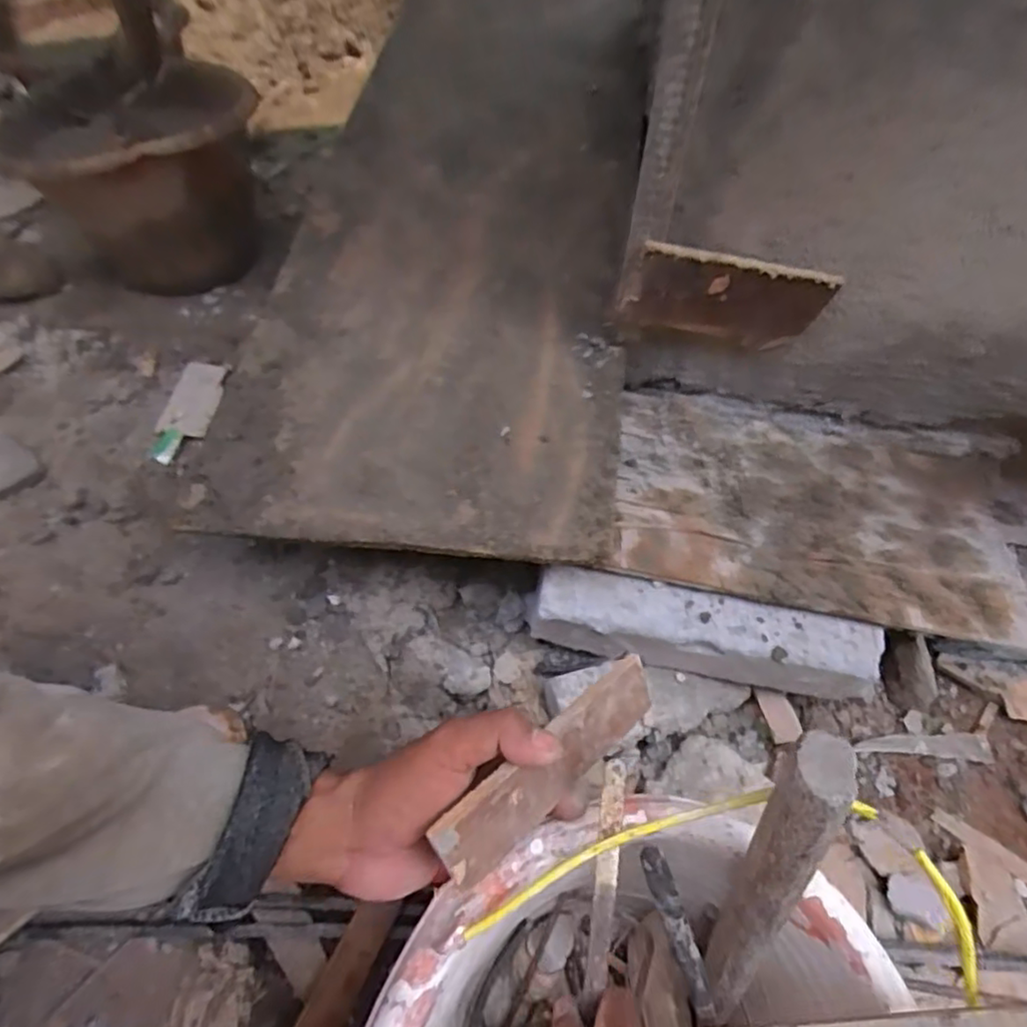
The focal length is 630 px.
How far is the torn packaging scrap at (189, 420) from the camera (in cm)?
71.2
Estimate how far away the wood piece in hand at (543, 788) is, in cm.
33.6
